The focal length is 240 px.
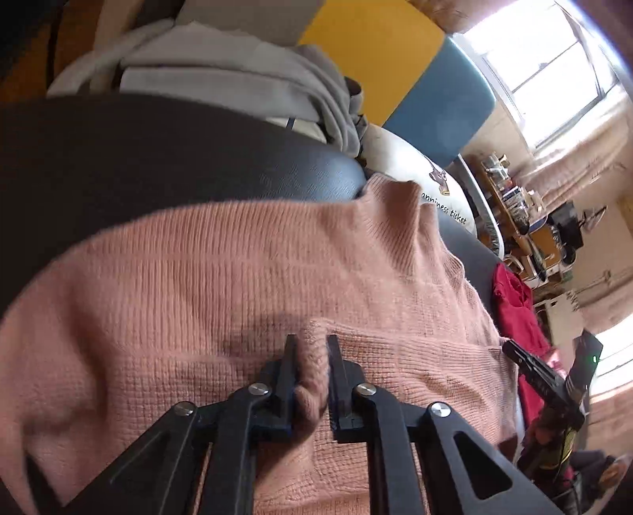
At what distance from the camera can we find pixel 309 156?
0.237m

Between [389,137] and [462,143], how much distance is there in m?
0.422

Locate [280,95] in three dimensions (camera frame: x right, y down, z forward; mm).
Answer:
(-63, -343, 374)

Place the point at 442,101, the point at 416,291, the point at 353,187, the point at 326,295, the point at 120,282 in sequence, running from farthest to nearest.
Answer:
the point at 442,101 → the point at 353,187 → the point at 416,291 → the point at 326,295 → the point at 120,282

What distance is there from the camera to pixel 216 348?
0.110m

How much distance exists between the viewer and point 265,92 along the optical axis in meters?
0.358

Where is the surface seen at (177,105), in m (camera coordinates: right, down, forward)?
(-0.141, -0.175, 0.178)

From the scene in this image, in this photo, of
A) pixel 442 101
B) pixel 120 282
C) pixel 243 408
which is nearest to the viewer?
pixel 243 408

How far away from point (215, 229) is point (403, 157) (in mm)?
630

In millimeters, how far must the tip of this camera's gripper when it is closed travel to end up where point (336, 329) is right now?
16

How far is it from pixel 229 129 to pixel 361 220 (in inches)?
6.16

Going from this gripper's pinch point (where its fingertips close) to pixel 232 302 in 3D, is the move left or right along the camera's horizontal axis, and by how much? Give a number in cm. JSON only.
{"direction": "left", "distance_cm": 4.3}

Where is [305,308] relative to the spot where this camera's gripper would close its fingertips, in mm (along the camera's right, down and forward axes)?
(-4, -14, 9)

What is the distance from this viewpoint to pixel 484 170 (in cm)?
101.7

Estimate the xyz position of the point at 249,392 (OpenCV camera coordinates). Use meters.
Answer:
(-0.021, 0.041, 0.073)

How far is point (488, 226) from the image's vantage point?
2.241ft

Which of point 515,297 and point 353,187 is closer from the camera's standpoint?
point 353,187

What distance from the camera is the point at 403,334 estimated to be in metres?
0.169

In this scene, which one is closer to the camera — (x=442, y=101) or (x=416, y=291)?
(x=416, y=291)

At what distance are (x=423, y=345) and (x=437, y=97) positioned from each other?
0.853 m

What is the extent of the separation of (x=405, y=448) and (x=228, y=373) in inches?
3.42

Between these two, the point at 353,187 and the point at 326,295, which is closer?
the point at 326,295

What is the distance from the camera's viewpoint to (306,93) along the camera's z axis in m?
0.405

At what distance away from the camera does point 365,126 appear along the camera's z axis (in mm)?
606

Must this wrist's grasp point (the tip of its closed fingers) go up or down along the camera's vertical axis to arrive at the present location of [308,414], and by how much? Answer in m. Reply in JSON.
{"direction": "down", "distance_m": 0.021}

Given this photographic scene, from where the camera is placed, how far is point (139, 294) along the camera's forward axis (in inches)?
3.95

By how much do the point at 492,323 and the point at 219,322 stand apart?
0.365 meters
